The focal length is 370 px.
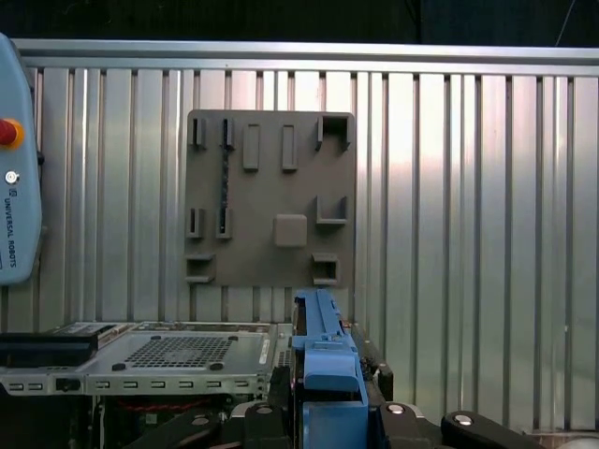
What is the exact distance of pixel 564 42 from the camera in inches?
50.55

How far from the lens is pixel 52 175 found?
460 millimetres

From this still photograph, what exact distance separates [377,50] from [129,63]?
0.312 metres

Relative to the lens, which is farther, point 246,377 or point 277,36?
point 277,36

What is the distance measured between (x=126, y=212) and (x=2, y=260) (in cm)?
14.4

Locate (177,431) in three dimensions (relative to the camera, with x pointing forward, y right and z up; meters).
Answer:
(0.096, -0.032, -0.053)

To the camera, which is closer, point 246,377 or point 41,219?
point 246,377

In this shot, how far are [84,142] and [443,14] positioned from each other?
128.9 cm

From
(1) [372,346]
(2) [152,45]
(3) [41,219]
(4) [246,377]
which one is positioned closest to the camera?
(4) [246,377]

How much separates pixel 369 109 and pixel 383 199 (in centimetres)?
11.5

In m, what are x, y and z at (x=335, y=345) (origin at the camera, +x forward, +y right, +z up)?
(0.137, 0.013, -0.043)

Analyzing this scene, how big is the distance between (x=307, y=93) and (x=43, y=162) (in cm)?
33.4

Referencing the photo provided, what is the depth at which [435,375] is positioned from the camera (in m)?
0.466

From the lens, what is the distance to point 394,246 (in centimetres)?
46.5

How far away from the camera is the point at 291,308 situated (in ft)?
1.516

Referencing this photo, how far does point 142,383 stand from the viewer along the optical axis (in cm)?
29.1

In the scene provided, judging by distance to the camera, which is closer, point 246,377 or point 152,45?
point 246,377

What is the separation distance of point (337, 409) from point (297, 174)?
360mm

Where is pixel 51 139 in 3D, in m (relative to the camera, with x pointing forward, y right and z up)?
(0.460, -0.313, 0.112)

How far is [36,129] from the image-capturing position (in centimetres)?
46.0

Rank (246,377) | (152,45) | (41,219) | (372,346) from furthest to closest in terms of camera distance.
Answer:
(152,45) → (41,219) → (372,346) → (246,377)

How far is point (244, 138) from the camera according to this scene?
17.50 inches

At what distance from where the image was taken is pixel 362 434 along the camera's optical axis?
116mm
